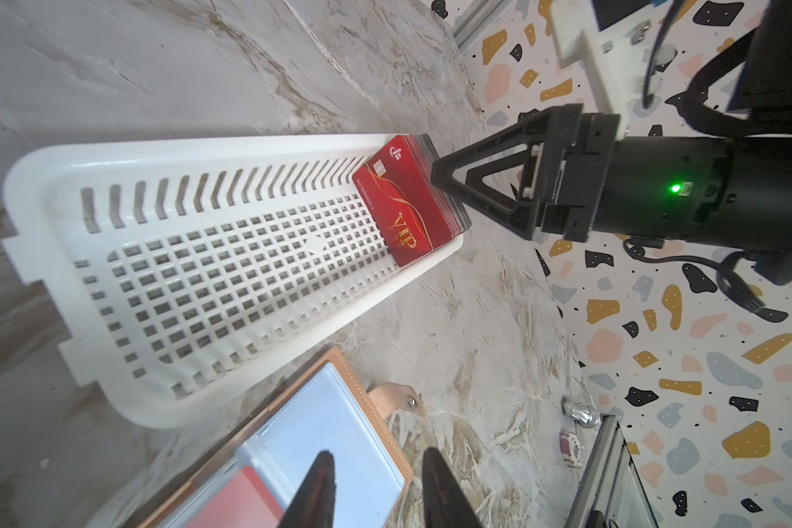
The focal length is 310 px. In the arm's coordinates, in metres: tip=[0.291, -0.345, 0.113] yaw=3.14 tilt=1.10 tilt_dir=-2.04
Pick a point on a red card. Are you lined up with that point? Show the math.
Red card: at (228, 510)
Spot straight below the gripper: (260, 461)
Offset right in the picture ~ -0.010 m
Offset up in the picture ~ -0.020 m
Picture right, in the arm's axes = (cos(yaw), sin(yaw)) = (cos(3.14), sin(3.14)) = (-1.000, 0.002)
Picture up, in the arm's axes = (-sin(yaw), cos(yaw)) = (-0.002, -1.000)
Move = offset right * picture right + offset up * picture up = -0.010 * (-1.000, 0.002) + (-0.020) * (-0.002, -1.000) = (0.010, 0.020) m
Goal = tip + move = (0.291, -0.345) + (0.010, 0.020) = (0.301, -0.325) m
Length of the move = sqrt(0.010**2 + 0.020**2) = 0.022 m
Lined up (within 0.02 m)? 0.022 >= 0.02, so no
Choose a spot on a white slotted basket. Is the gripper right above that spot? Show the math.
White slotted basket: at (35, 193)
Spot straight below the gripper: (260, 461)
Offset right in the picture ~ -0.104 m
Offset up in the picture ~ 0.078 m
Picture right, in the arm's axes = (cos(yaw), sin(yaw)) = (cos(3.14), sin(3.14)) = (-1.000, 0.002)
Picture up, in the arm's axes = (-sin(yaw), cos(yaw)) = (-0.002, -1.000)
Move = offset right * picture right + offset up * picture up = -0.104 * (-1.000, 0.002) + 0.078 * (-0.002, -1.000) = (0.104, -0.078) m
Goal = tip + move = (0.291, -0.345) + (0.104, -0.078) = (0.395, -0.423) m
Length of the move = sqrt(0.104**2 + (-0.078)**2) = 0.130 m
Lined up (within 0.02 m)? 0.130 >= 0.02, so no
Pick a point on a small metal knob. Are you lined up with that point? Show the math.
Small metal knob: at (579, 417)
Spot straight below the gripper: (260, 461)
Offset right in the picture ~ 0.429 m
Offset up in the picture ~ 0.039 m
Picture right, in the arm's axes = (cos(yaw), sin(yaw)) = (cos(3.14), sin(3.14)) = (-1.000, 0.002)
Picture up, in the arm's axes = (-sin(yaw), cos(yaw)) = (-0.002, -1.000)
Move = offset right * picture right + offset up * picture up = 0.429 * (-1.000, 0.002) + 0.039 * (-0.002, -1.000) = (-0.429, -0.038) m
Goal = tip + move = (0.291, -0.345) + (-0.429, -0.038) = (-0.138, -0.383) m
Length of the move = sqrt((-0.429)**2 + (-0.038)**2) = 0.431 m
Lined up (within 0.02 m)? 0.431 >= 0.02, so no
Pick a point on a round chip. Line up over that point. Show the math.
Round chip: at (571, 448)
Spot straight below the gripper: (260, 461)
Offset right in the picture ~ 0.391 m
Offset up in the picture ~ 0.004 m
Picture right, in the arm's axes = (cos(yaw), sin(yaw)) = (cos(3.14), sin(3.14)) = (-1.000, 0.002)
Picture up, in the arm's axes = (-sin(yaw), cos(yaw)) = (-0.002, -1.000)
Move = offset right * picture right + offset up * picture up = 0.391 * (-1.000, 0.002) + 0.004 * (-0.002, -1.000) = (-0.391, -0.003) m
Goal = tip + move = (0.291, -0.345) + (-0.391, -0.003) = (-0.100, -0.348) m
Length of the move = sqrt((-0.391)**2 + (-0.003)**2) = 0.391 m
Lined up before the move (within 0.02 m)? 0.391 >= 0.02, so no
